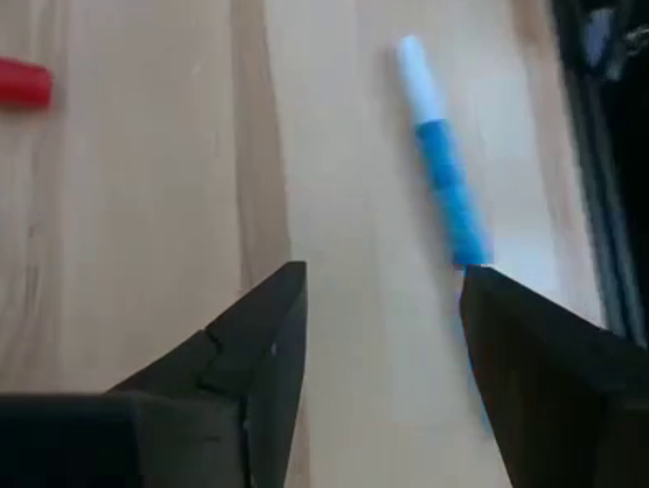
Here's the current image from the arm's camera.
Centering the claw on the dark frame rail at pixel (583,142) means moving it nine centimetres to the right and zero centimetres up.
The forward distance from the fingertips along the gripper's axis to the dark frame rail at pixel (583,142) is twelve centimetres.
